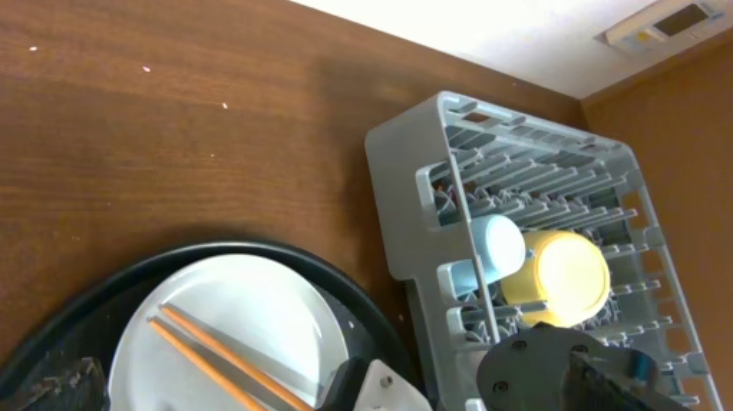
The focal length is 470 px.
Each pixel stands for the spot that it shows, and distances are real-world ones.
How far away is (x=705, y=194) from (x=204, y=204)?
2.690 feet

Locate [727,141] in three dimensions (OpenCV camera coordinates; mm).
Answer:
(587, -104, 793)

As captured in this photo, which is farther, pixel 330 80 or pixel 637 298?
pixel 637 298

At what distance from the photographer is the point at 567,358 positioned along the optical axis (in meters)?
0.210

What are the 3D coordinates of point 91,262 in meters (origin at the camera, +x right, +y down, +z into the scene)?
(-0.189, 0.039, 0.305)

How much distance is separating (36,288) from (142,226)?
0.080m

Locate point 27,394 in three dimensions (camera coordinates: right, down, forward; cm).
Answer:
(-5.5, 3.1, 7.1)

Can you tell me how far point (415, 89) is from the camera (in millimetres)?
620

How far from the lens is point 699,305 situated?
0.798m

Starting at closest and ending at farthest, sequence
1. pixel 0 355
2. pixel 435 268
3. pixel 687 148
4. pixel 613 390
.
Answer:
pixel 613 390 < pixel 0 355 < pixel 435 268 < pixel 687 148

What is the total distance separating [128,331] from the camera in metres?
0.294

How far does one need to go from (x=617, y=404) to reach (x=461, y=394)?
0.365m

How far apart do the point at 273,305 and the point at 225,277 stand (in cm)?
4.8

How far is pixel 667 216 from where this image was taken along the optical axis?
843 millimetres

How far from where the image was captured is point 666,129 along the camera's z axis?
85.9 centimetres

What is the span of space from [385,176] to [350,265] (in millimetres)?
103

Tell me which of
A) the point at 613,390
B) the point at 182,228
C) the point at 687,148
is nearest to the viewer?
the point at 613,390

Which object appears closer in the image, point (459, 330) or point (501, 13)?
point (459, 330)

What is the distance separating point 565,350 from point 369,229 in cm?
28.8

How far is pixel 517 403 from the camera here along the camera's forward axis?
0.199 m

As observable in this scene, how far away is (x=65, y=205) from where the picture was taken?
305 millimetres

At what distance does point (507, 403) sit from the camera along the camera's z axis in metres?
0.201

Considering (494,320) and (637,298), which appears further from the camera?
(637,298)
